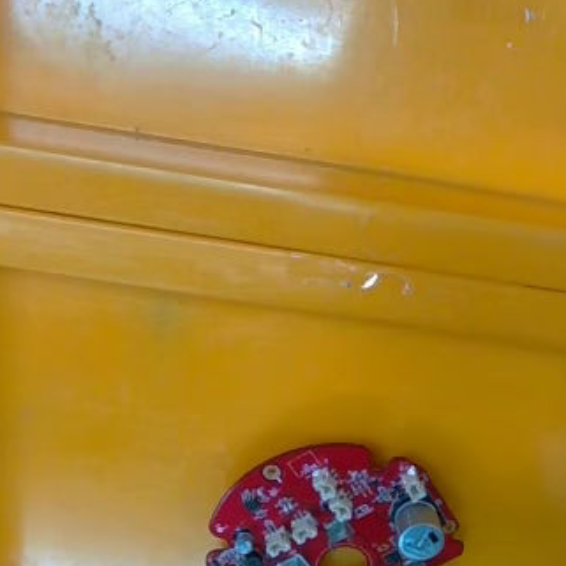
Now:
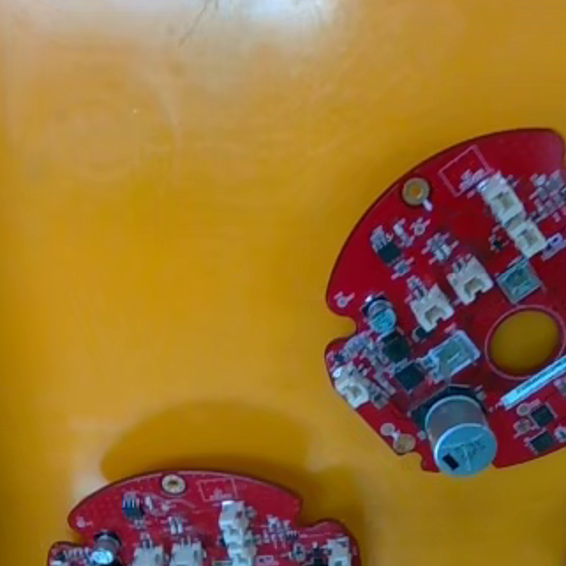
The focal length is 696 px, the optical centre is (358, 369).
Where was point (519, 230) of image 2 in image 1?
[335, 505]
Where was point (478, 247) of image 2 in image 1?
[312, 508]
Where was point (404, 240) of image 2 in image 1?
[263, 499]
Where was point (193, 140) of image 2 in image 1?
[137, 411]
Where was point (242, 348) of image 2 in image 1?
[154, 540]
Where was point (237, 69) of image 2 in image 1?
[171, 375]
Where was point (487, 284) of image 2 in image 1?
[314, 533]
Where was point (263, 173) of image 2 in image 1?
[181, 436]
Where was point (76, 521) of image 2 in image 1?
out of view
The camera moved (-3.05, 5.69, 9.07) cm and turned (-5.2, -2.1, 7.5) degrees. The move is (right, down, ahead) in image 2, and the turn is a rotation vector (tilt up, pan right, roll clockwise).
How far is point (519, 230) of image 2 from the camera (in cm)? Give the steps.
In image 1: (335, 505)
Lens distortion: small
With the camera's turn undone = (335, 505) rotated by (5.2, 2.1, -7.5) degrees = (374, 441)
Parallax in y = 441 - 230 = 211 px
Pixels from centre = 441 - 369 = 72 px
Depth = (focal length * move down - pixels from centre * move ahead) / parallax = (696 * 5.69 - 72 * 9.07) / 211 = (3960.24 - 653.04) / 211 = 3307.2 / 211 = 15.7 cm
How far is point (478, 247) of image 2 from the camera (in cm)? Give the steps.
In image 1: (312, 508)
Lens distortion: small
With the camera's turn undone = (312, 508) rotated by (5.2, 2.1, -7.5) degrees = (352, 446)
Parallax in y = 446 - 247 = 199 px
Pixels from centre = 446 - 369 = 77 px
Depth = (focal length * move down - pixels from centre * move ahead) / parallax = (696 * 5.69 - 77 * 9.07) / 199 = (3960.24 - 698.39) / 199 = 3261.85 / 199 = 16.4 cm
